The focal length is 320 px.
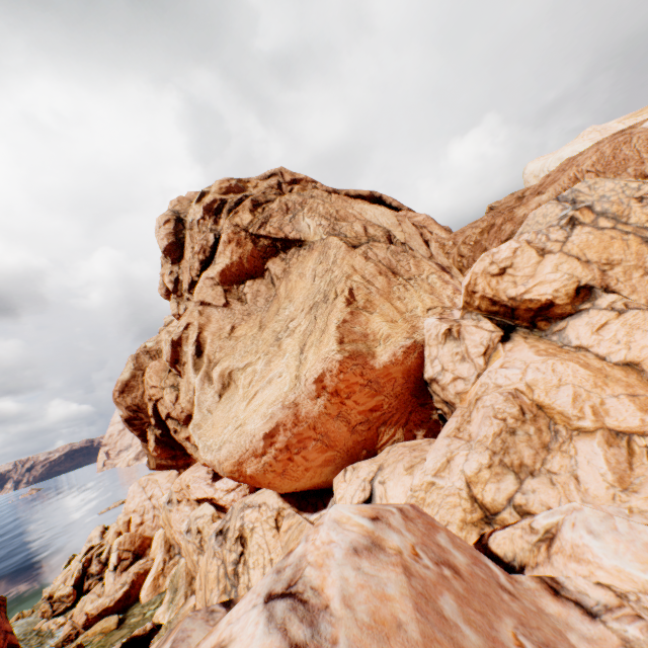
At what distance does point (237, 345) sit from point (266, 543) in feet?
31.6

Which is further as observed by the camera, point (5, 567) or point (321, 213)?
point (5, 567)

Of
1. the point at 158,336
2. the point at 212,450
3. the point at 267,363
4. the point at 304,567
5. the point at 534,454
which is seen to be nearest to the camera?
the point at 304,567

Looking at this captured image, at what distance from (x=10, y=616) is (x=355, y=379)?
2340 inches

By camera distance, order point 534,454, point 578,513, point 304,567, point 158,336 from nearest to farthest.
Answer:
point 304,567
point 578,513
point 534,454
point 158,336

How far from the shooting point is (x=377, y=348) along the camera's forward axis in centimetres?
1553

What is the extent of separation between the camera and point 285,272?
21.5 m

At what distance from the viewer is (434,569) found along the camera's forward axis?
4.52 m

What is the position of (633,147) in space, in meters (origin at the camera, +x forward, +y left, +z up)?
(15.91, -15.19, 8.67)

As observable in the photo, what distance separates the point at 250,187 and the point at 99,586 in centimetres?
4621

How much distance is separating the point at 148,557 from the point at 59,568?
90.3ft

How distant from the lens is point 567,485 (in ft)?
24.6

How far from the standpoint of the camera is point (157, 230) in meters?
24.2

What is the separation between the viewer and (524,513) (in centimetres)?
748

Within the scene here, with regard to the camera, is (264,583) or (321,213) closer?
(264,583)

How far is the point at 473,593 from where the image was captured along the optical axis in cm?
439

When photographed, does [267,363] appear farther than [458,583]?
Yes

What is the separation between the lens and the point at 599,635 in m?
4.19

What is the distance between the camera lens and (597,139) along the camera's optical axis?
1035 inches

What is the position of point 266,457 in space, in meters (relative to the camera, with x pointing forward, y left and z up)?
(13.35, 2.36, -5.49)

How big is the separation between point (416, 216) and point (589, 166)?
13822 mm

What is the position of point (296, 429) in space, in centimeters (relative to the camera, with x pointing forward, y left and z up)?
(1396, 120, -456)

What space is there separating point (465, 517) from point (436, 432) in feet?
24.9
